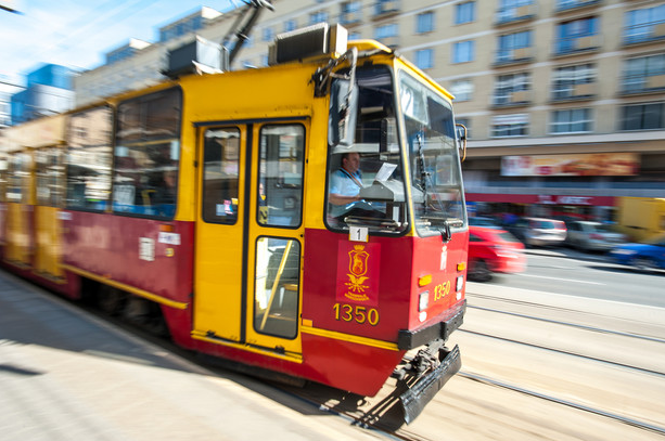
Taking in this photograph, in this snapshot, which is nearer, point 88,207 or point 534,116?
point 88,207

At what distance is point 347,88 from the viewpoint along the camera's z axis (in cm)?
306

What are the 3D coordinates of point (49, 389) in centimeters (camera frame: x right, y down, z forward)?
(-222, 133, 335)

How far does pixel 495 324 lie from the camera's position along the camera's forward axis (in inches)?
243

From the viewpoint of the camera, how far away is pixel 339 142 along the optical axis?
3.05m

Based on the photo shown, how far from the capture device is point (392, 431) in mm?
3346

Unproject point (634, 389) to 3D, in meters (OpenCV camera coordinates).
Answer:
(3.00, 1.69, 4.26)

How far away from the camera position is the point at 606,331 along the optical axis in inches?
238

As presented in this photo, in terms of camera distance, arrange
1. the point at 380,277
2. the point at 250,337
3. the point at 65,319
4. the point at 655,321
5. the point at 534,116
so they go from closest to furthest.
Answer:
the point at 380,277, the point at 250,337, the point at 65,319, the point at 655,321, the point at 534,116

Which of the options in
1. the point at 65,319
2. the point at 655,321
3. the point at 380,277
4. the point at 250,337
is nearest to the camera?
the point at 380,277

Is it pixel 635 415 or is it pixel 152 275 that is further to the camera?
pixel 152 275

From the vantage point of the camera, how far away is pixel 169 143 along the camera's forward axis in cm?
430

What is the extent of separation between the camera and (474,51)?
1123 inches

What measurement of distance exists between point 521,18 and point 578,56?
424 cm

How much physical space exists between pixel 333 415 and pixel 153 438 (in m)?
1.39

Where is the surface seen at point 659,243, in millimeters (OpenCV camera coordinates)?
(11422, 798, 14953)

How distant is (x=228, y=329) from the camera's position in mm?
3977

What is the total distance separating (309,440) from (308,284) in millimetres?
1165

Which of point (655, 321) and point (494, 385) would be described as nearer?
point (494, 385)

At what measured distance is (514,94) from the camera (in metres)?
27.4

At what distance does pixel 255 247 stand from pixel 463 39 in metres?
29.5

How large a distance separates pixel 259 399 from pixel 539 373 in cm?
303

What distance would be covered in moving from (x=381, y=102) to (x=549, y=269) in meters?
12.3
